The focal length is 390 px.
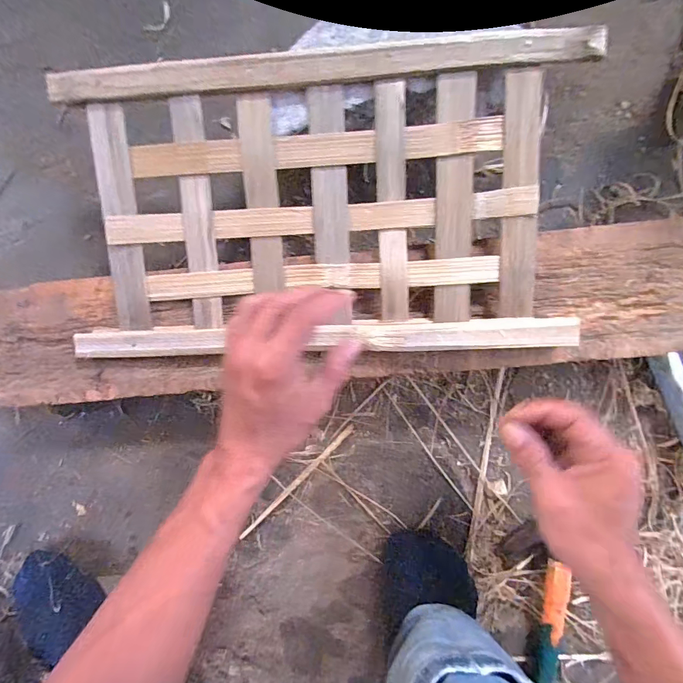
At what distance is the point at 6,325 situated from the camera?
35.5 centimetres

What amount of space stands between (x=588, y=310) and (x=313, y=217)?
24.4 cm

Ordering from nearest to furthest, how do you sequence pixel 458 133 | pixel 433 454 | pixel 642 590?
pixel 642 590 → pixel 458 133 → pixel 433 454

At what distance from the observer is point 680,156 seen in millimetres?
353

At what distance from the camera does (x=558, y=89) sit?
14.14 inches

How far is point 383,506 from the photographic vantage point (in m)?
0.400

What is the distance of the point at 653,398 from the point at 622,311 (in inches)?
4.22

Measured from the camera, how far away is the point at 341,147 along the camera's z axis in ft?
1.027

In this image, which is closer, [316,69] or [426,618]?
[316,69]

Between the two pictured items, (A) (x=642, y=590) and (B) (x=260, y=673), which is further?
(B) (x=260, y=673)

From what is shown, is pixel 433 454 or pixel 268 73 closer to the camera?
pixel 268 73

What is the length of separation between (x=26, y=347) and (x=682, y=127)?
24.52 inches

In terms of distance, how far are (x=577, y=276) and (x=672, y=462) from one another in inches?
8.38

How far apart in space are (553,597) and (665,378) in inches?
9.28

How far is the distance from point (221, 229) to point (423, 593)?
0.407 m

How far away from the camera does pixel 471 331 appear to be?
1.050 ft

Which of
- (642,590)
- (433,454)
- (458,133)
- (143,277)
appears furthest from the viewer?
(433,454)

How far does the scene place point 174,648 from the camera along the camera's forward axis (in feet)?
0.778

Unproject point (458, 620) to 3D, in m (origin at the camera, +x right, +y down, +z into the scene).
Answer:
(0.098, 0.234, 0.330)

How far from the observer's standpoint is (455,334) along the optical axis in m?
0.322

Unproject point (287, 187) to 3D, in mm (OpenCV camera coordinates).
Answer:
(-52, -149, 380)

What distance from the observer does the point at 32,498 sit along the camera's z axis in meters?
0.422

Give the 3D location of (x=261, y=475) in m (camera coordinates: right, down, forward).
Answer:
(-0.055, 0.093, 0.271)
